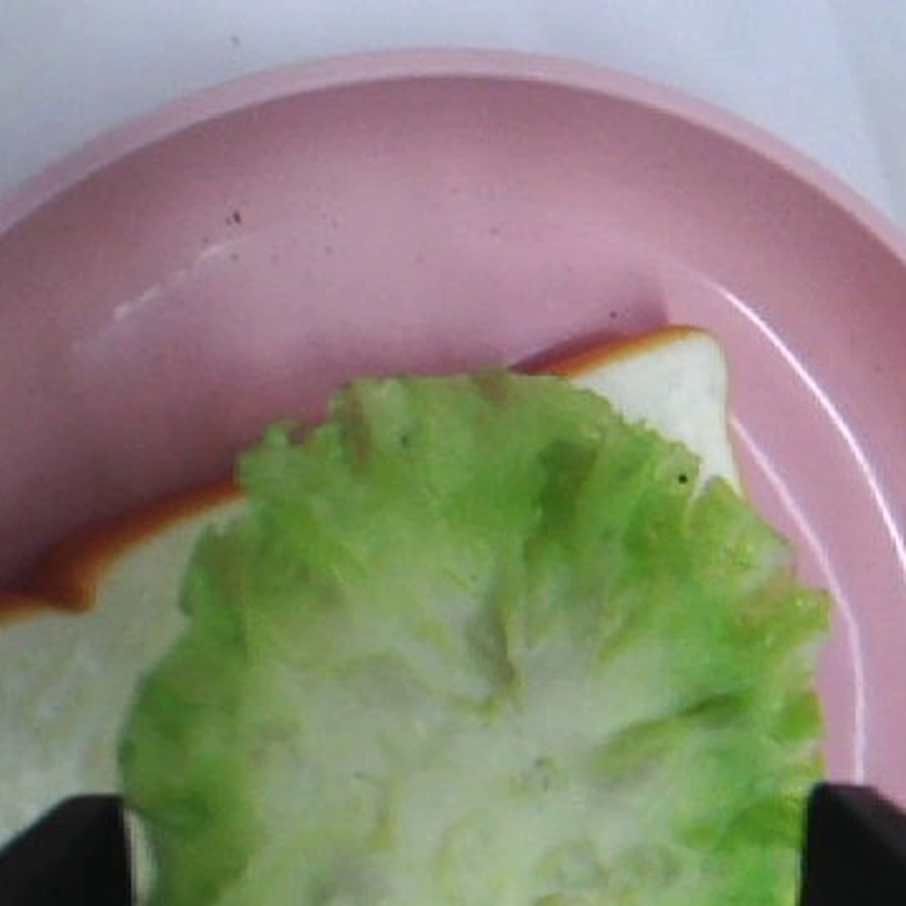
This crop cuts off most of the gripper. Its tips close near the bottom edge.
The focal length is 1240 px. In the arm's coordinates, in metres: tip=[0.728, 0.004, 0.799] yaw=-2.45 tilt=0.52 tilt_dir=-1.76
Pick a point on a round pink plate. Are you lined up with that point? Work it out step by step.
Round pink plate: at (301, 228)
Where the gripper would land: (330, 790)
Offset right in the image ≈ 0.002 m
Offset up in the image ≈ 0.074 m
Image right, in the arm's axes = (cos(yaw), sin(yaw)) = (cos(-2.45), sin(-2.45)) = (-0.770, -0.638)
Image up, in the arm's axes = (-sin(yaw), cos(yaw)) = (0.638, -0.770)
Move = offset right × image right + offset up × image up = 0.002 × (-0.770, -0.638) + 0.074 × (0.638, -0.770) = (0.046, -0.058) m
New position = tip + move = (0.728, 0.004) + (0.046, -0.058) = (0.774, -0.054) m
Length of the move = √(0.046² + (-0.058)²) = 0.074 m
Lined up (within 0.02 m)? 0.074 ≥ 0.02, so no
